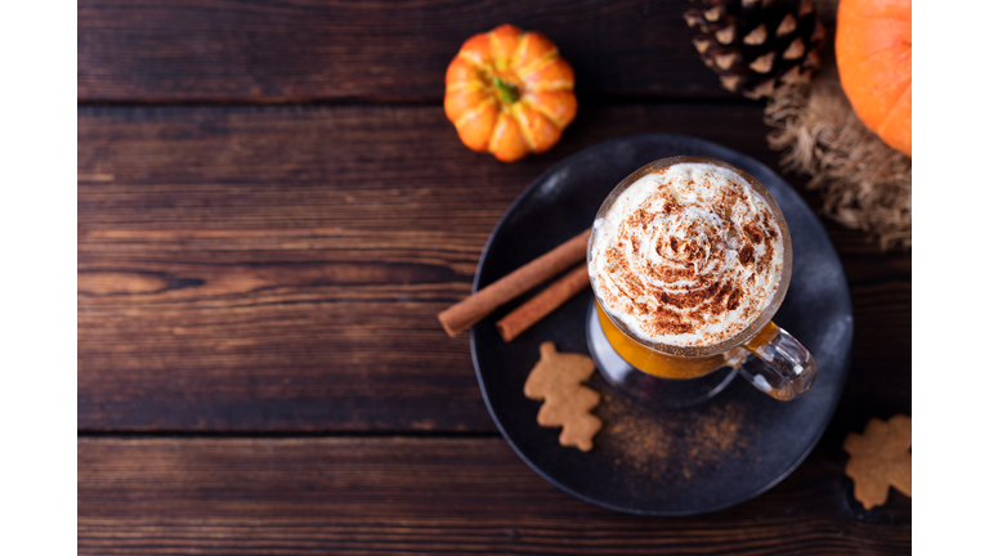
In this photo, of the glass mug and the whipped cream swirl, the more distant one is the glass mug.
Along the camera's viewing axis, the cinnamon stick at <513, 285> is 35.9 cm out.
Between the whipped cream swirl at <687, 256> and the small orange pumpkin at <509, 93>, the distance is 14.5 cm.
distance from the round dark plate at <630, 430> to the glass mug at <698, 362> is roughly 6.6 cm
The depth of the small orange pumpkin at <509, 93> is 36.6 cm.
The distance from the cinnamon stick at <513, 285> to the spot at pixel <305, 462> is 15.3 cm.
